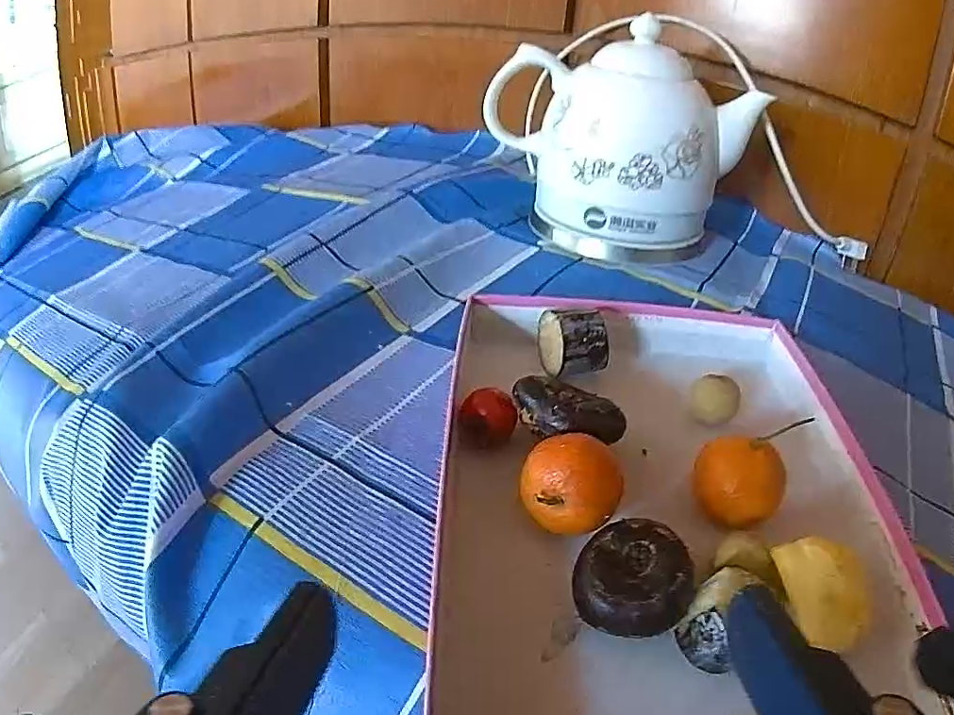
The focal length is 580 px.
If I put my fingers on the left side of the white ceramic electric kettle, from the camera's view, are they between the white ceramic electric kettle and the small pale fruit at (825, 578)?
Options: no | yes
no
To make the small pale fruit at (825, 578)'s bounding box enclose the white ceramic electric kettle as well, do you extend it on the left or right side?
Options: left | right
left
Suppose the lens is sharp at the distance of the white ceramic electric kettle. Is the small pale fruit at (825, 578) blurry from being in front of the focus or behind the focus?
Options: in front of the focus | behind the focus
in front of the focus
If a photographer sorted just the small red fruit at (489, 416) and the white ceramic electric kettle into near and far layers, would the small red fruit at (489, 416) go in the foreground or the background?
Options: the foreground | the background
the foreground
